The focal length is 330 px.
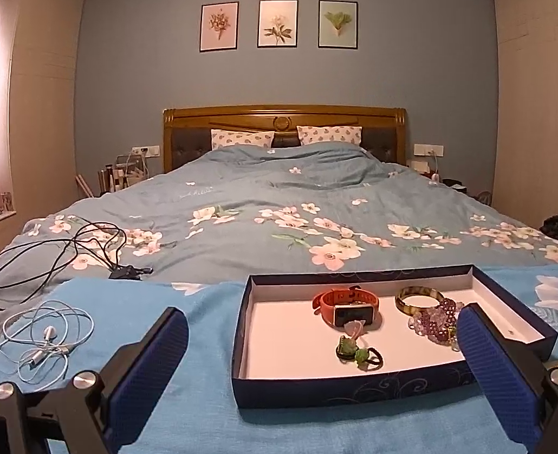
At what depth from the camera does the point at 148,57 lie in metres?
2.256

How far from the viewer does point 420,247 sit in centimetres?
75.4

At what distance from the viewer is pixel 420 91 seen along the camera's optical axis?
2223 millimetres

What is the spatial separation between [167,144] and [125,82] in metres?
0.681

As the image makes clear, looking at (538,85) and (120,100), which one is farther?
(120,100)

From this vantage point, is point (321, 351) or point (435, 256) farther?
point (435, 256)

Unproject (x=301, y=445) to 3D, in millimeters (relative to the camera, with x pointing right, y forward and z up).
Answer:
(11, 194, -150)

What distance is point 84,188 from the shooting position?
2517mm

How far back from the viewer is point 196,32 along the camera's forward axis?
218.9 cm

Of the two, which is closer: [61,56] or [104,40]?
[61,56]

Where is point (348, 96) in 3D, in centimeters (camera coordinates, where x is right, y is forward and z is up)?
(49.0, 227.5, 95.2)

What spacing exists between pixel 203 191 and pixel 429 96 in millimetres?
1944

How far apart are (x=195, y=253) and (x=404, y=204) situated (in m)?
0.863

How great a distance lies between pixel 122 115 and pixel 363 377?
108.15 inches

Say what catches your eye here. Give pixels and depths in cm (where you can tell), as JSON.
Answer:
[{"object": "green bead charm", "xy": [351, 351], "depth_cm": 28.3}, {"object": "orange watch", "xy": [350, 306], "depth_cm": 32.9}, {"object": "greenish bangle", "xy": [421, 298]}, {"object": "purple bead bracelet", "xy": [437, 325]}, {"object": "dark blue tray", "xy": [350, 393], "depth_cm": 22.5}, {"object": "flowered duvet", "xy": [296, 217]}]

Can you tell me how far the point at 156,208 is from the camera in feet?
3.756

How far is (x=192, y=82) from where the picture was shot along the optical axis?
230.3 centimetres

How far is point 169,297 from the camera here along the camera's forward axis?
15.65 inches
